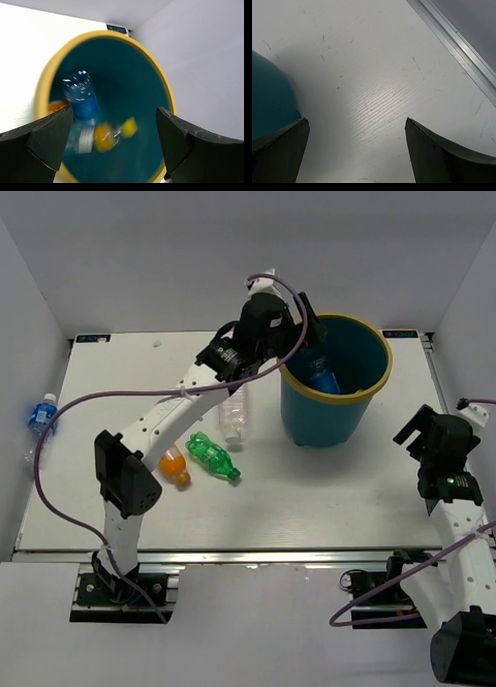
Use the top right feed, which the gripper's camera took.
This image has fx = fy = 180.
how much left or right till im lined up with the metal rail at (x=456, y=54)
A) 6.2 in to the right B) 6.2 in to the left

A

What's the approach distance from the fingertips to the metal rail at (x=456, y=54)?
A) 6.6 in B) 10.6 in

A

